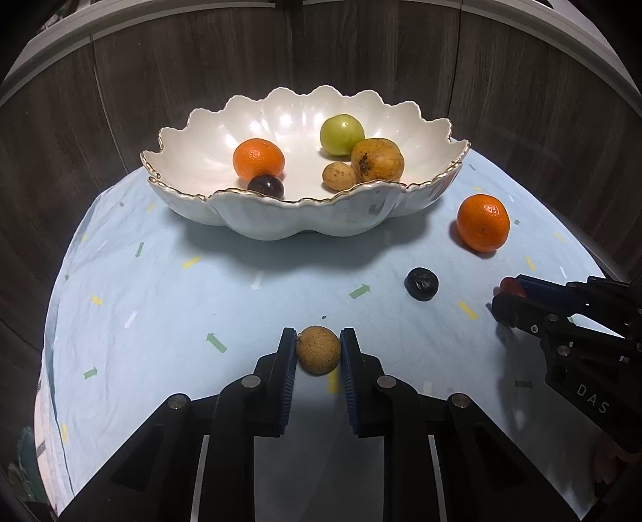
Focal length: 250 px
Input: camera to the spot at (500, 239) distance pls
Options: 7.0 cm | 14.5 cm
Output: 14.5 cm
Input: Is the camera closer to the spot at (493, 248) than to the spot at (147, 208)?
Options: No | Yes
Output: Yes
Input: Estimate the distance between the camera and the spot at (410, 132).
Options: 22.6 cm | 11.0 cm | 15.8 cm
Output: 22.6 cm
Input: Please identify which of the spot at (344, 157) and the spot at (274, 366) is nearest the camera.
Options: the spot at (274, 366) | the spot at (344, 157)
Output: the spot at (274, 366)
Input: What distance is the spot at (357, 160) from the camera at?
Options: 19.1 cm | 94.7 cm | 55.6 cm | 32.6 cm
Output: 19.1 cm
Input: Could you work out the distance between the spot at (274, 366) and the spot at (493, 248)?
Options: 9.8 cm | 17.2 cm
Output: 17.2 cm
